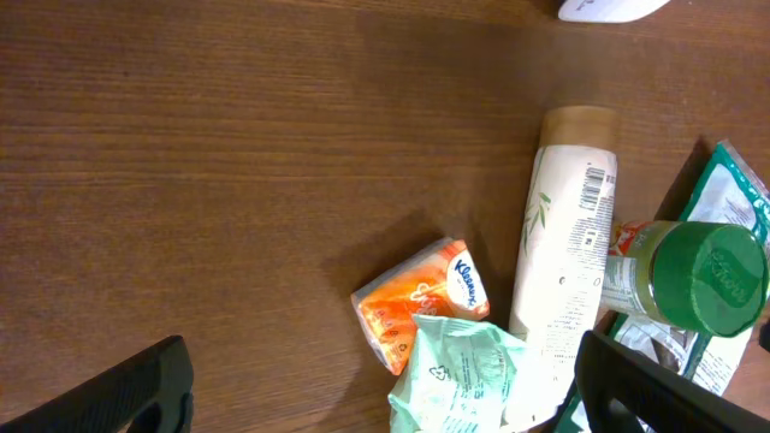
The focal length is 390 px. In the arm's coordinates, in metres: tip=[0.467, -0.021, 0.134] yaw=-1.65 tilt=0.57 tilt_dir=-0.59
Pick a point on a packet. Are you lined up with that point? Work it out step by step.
Packet: pixel (448, 397)
Spot straight below the gripper: (312, 280)
Gap right in the picture: about 0.070 m
Gap up in the picture: about -0.060 m
Picture right, in the arm's axes = (cos(yaw), sin(yaw)) = (cos(-1.65), sin(-1.65)) = (-0.079, -0.997)
Picture up, in the arm's axes = (-sin(yaw), cos(yaw)) = (0.997, -0.079)
Move = gap right * picture right + gap up * picture up = 0.070 * (-0.079, -0.997) + (-0.060) * (0.997, -0.079) = (-0.065, -0.065) m
Goal = tip + move = (0.467, -0.021) + (-0.065, -0.065) = (0.402, -0.086) m
Length of the move = sqrt((-0.065)^2 + (-0.065)^2) = 0.092 m
Lined up (within 0.02 m)? 0.092 >= 0.02, so no
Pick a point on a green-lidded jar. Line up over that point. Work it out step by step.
Green-lidded jar: pixel (686, 272)
Spot straight below the gripper: (312, 280)
Gap right in the picture: about 0.199 m
Gap up in the picture: about 0.009 m
Picture right, in the arm's axes = (cos(yaw), sin(yaw)) = (cos(-1.65), sin(-1.65)) = (-0.079, -0.997)
Picture up, in the arm's axes = (-sin(yaw), cos(yaw)) = (0.997, -0.079)
Move = gap right * picture right + gap up * picture up = 0.199 * (-0.079, -0.997) + 0.009 * (0.997, -0.079) = (-0.007, -0.199) m
Goal = tip + move = (0.467, -0.021) + (-0.007, -0.199) = (0.460, -0.220) m
Length of the move = sqrt((-0.007)^2 + (-0.199)^2) = 0.199 m
Lined up to begin with (within 0.02 m)? 0.199 >= 0.02, so no
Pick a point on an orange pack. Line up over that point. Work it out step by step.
Orange pack: pixel (431, 286)
Spot straight below the gripper: (312, 280)
Gap right in the picture: about 0.065 m
Gap up in the picture: about -0.002 m
Picture right, in the arm's axes = (cos(yaw), sin(yaw)) = (cos(-1.65), sin(-1.65)) = (-0.079, -0.997)
Picture up, in the arm's axes = (-sin(yaw), cos(yaw)) = (0.997, -0.079)
Move = gap right * picture right + gap up * picture up = 0.065 * (-0.079, -0.997) + (-0.002) * (0.997, -0.079) = (-0.007, -0.065) m
Goal = tip + move = (0.467, -0.021) + (-0.007, -0.065) = (0.460, -0.086) m
Length of the move = sqrt((-0.007)^2 + (-0.065)^2) = 0.065 m
Lined up to begin with (within 0.02 m)? 0.065 >= 0.02, so no
